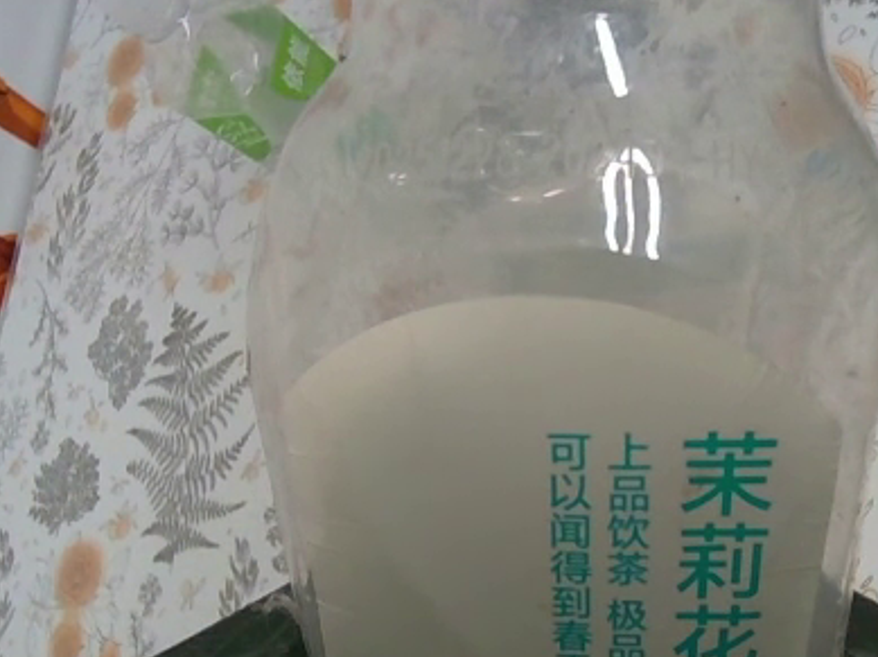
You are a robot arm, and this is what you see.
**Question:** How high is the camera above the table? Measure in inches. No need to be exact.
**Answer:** 14

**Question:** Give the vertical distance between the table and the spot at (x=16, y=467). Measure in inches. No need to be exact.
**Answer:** 0

